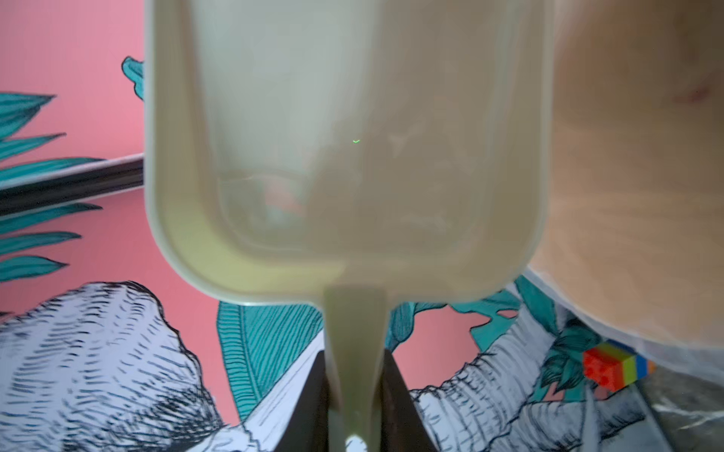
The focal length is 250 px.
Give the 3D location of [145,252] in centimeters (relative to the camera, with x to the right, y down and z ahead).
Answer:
(-33.0, 5.1, 40.1)

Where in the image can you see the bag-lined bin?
(635, 176)

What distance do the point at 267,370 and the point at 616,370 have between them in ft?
1.439

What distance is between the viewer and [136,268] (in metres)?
0.390

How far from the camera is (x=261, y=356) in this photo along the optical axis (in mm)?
360

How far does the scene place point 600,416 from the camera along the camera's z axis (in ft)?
1.225

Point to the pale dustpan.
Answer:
(344, 156)

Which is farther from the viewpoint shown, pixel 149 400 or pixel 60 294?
pixel 60 294

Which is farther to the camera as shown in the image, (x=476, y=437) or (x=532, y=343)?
(x=532, y=343)

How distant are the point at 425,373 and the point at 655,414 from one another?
0.340 m

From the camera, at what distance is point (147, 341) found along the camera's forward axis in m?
0.354

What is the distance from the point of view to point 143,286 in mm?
380

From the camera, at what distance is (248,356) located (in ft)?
1.176

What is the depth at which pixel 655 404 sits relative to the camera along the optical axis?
0.327 metres

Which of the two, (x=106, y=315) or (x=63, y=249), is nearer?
(x=106, y=315)

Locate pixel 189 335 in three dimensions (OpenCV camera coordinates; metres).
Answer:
(-0.235, 0.155, 0.362)

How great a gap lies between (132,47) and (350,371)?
0.428 m

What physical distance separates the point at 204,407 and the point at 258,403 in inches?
2.65

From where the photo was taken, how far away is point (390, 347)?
379 millimetres
